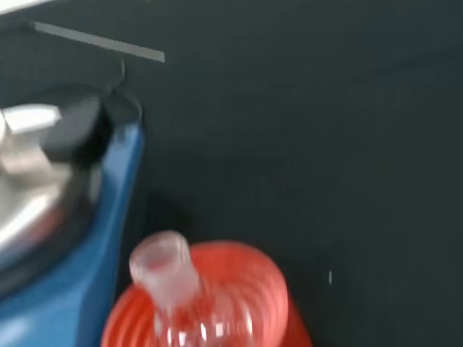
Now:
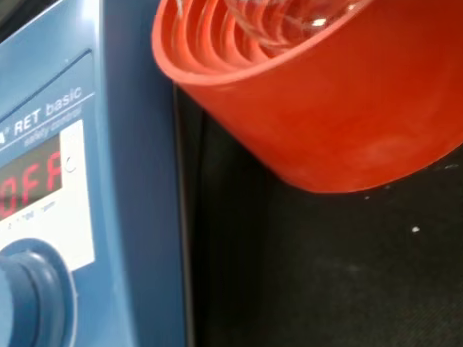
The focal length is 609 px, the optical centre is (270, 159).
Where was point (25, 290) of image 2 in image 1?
out of view
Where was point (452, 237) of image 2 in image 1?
out of view
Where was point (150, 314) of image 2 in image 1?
out of view
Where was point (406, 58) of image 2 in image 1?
out of view
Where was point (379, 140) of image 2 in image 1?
out of view
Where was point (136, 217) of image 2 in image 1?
out of view
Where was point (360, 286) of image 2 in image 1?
out of view
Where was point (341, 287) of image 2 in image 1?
out of view
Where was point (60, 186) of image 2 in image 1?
out of view
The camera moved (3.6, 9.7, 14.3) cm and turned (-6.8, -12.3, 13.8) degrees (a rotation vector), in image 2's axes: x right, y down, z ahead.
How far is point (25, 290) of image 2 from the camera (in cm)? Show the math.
In image 1: out of view, so can't triangulate
Depth by eye ≈ 14.1 cm
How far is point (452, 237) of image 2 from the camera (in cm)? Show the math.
In image 1: out of view, so can't triangulate
Depth by eye ≈ 13.7 cm
